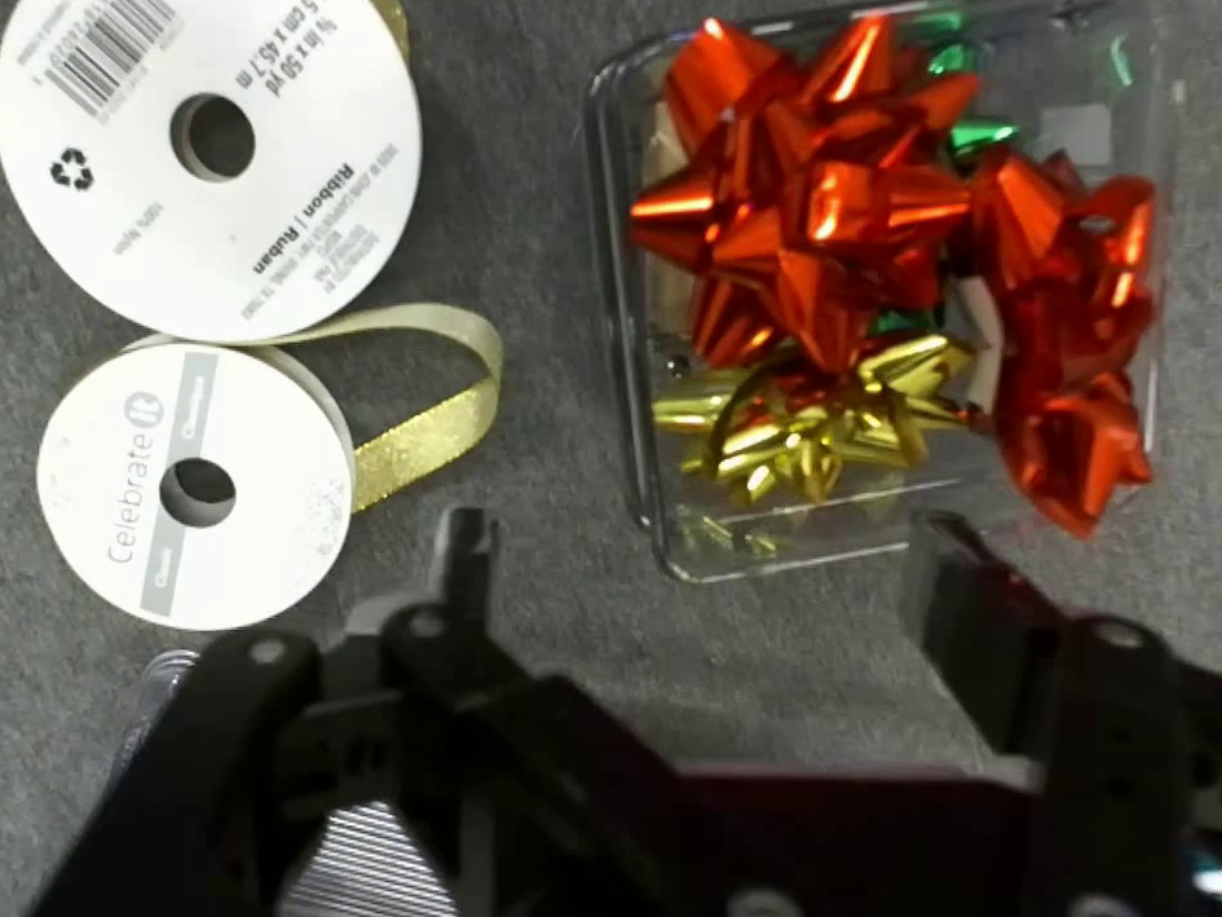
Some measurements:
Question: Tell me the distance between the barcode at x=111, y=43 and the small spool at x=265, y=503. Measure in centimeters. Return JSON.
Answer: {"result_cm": 11.8}

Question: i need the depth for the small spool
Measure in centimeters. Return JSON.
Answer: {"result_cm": 25.8}

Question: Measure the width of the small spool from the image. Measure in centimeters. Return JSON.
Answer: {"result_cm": 8.3}

